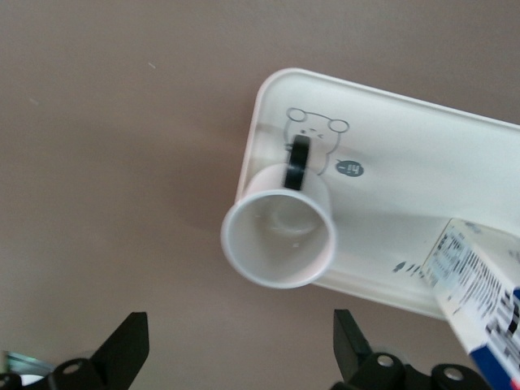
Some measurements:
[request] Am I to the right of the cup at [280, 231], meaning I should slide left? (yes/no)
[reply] No.
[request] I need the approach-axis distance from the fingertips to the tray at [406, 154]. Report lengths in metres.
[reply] 0.142 metres.
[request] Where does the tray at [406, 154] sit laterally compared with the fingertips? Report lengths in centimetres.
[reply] Right: 14.7 centimetres.
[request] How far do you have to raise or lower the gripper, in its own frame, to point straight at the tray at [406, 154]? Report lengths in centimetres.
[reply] Up: 9.2 centimetres.
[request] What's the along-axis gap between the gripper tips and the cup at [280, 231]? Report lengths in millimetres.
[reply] 189 millimetres.
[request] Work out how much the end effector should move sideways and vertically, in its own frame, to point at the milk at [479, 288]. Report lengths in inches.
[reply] Right: 7.5 inches, then down: 0.8 inches.
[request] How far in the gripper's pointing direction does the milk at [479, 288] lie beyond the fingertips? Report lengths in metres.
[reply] 0.094 metres.
